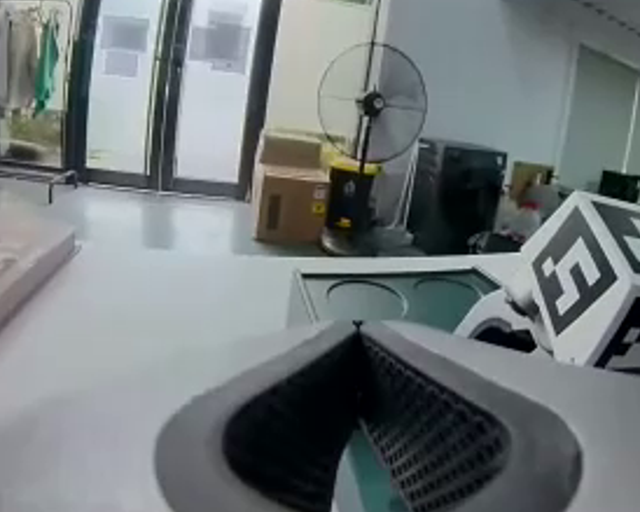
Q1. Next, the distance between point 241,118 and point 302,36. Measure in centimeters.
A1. 95.3 centimeters

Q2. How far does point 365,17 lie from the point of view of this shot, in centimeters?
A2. 278.4 centimeters

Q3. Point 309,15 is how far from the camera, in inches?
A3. 106.1 inches

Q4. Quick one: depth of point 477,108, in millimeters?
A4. 3062 millimeters

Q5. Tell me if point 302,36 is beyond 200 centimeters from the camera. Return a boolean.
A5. True

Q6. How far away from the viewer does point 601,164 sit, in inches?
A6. 148.0 inches

